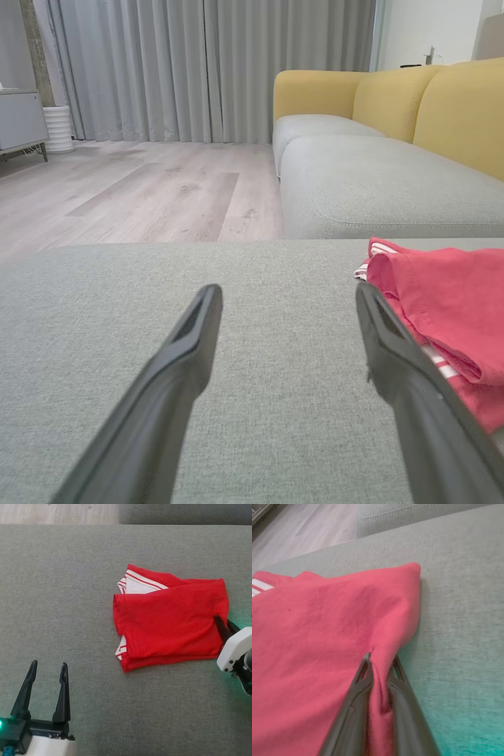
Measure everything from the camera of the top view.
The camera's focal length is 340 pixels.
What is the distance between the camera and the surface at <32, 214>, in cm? 162.0 cm
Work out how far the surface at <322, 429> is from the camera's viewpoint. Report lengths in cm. 18.3 cm
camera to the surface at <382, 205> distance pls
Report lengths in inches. 25.0 in
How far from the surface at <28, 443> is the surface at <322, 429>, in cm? 16.1 cm
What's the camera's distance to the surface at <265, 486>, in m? 0.160 m
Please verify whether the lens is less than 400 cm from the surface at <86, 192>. Yep
